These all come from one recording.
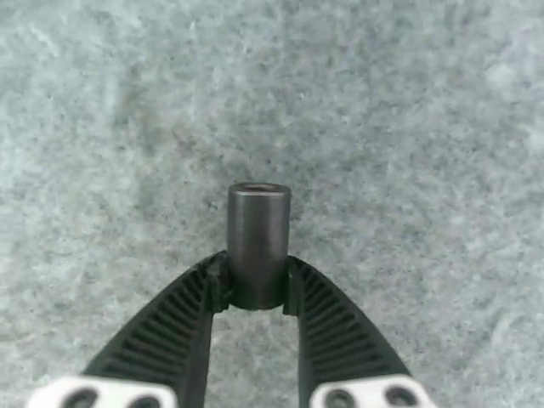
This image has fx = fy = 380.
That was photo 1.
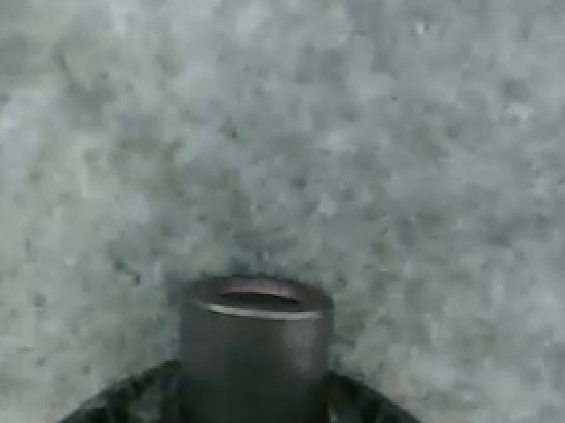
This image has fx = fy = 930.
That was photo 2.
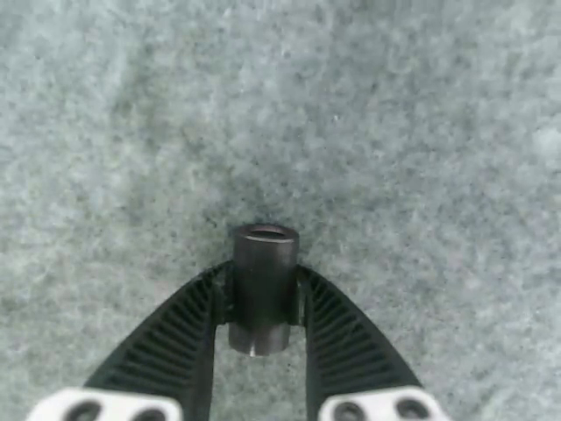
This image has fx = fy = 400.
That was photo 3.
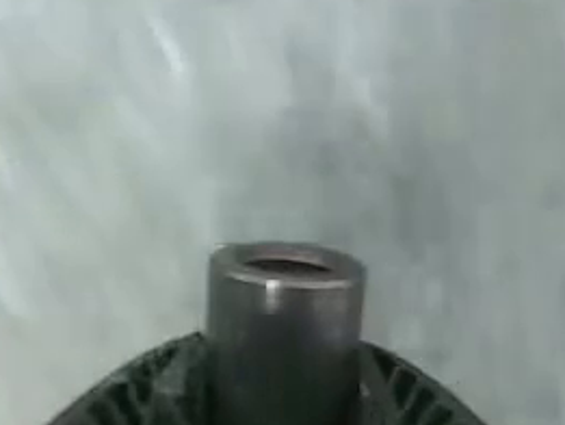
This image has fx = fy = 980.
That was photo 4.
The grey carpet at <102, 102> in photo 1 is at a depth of 5.0in.
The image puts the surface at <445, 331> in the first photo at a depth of 5.3in.
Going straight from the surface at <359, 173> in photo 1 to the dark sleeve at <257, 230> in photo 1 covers 1.6in.
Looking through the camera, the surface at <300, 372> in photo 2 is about 4.2in away.
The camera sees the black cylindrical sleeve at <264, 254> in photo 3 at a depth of 4.2in.
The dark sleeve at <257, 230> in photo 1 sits 4.4in from the camera.
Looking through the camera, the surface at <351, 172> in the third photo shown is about 4.5in away.
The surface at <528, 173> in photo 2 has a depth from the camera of 4.5in.
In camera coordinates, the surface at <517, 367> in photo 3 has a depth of 5.0in.
